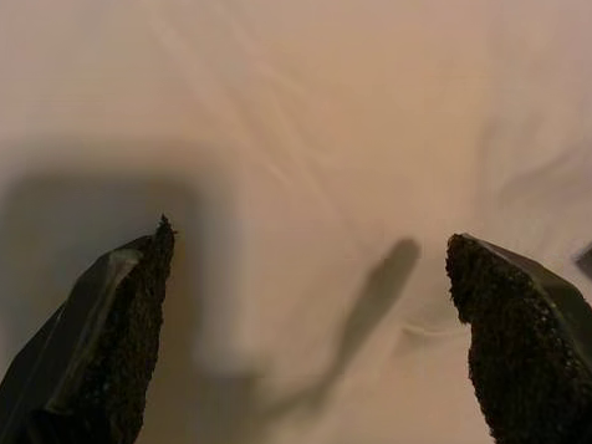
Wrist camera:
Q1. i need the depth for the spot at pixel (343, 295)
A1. 138 millimetres

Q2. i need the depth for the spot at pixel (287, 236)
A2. 128 millimetres

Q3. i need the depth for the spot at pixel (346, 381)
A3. 151 millimetres

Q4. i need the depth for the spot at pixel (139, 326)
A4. 90 millimetres

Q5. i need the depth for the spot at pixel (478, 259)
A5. 109 millimetres

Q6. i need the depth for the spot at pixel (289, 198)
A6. 125 millimetres

